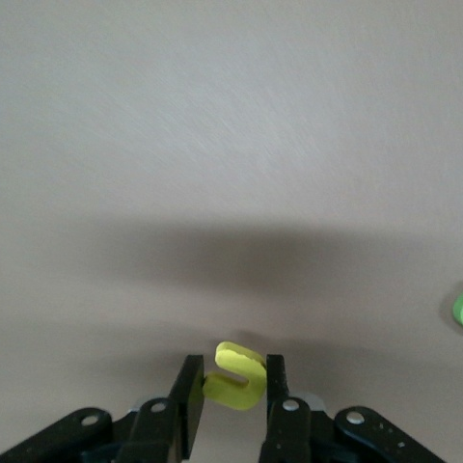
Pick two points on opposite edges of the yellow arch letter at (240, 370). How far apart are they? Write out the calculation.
True size: about 2.5 cm
Opposite edges: (226, 405), (249, 349)
Size in the image = sqrt((249 - 226)^2 + (405 - 349)^2) = 61 px
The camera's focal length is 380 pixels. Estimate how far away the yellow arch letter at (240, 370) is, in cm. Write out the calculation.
Depth = focal length * true size / size in the image = 380 * 2.5 / 61 = 15.6 cm
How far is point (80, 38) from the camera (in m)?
0.167
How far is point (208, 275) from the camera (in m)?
0.185
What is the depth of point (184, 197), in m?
0.179
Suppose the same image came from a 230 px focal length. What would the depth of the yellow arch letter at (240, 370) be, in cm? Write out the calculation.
Depth = focal length * true size / size in the image = 230 * 2.5 / 61 = 9.4 cm
